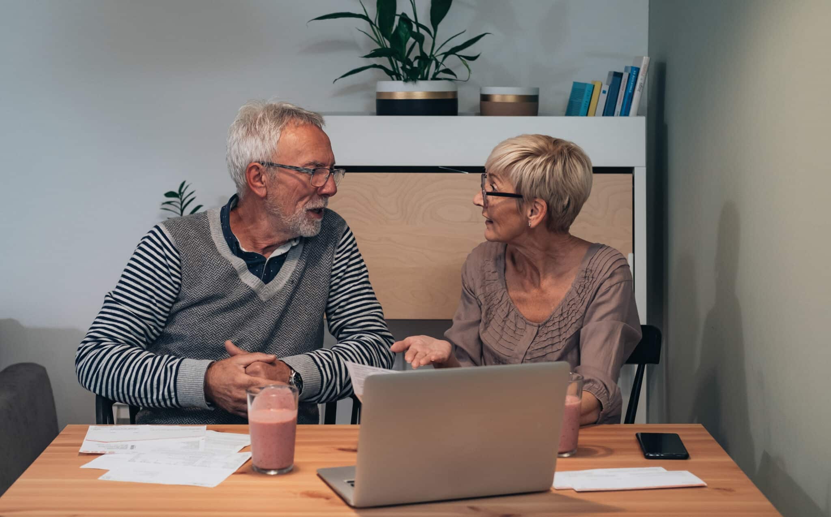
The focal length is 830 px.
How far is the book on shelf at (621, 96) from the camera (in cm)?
303.3
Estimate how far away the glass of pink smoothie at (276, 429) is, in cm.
144.2
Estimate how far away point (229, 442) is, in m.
1.608
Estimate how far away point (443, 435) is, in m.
1.276
